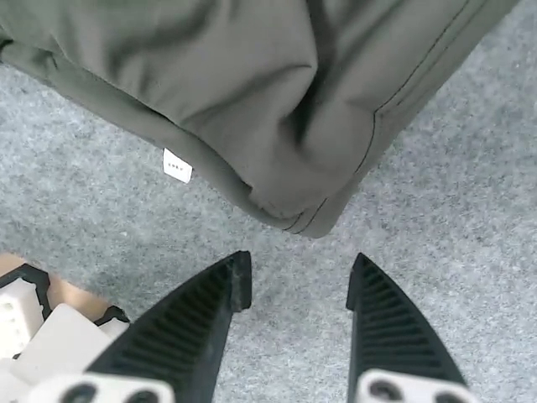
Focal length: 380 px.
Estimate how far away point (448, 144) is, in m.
0.191
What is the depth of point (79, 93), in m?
0.175
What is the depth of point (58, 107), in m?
0.178
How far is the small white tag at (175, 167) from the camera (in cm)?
19.0
